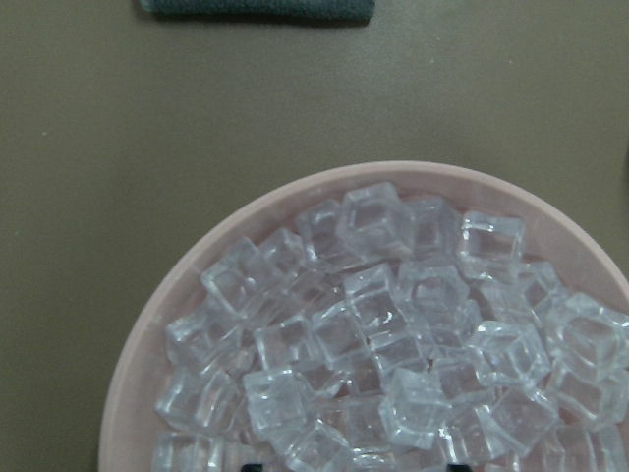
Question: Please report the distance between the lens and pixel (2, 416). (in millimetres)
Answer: Around 233mm.

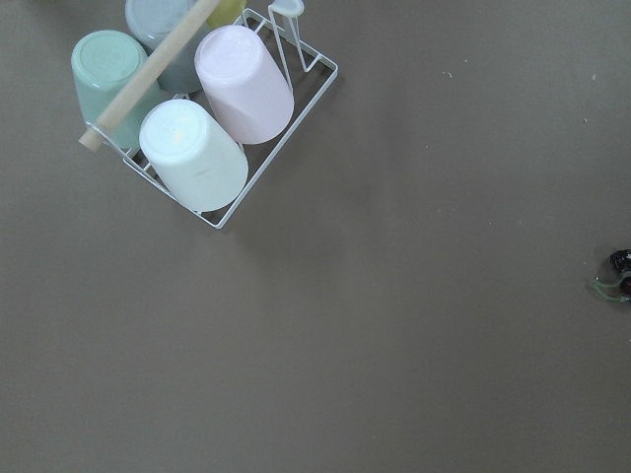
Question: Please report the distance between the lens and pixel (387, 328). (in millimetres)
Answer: Around 474mm.

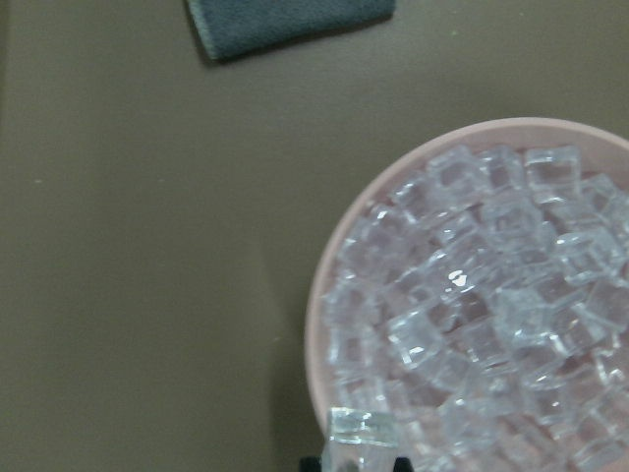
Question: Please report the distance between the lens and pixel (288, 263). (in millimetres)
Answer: Around 291mm.

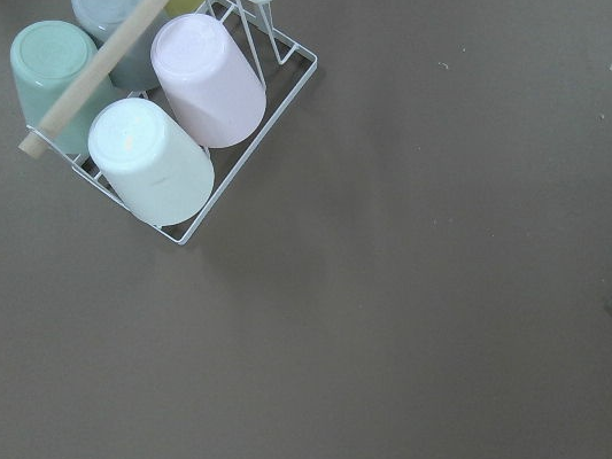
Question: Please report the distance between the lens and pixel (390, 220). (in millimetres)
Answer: Around 503mm.

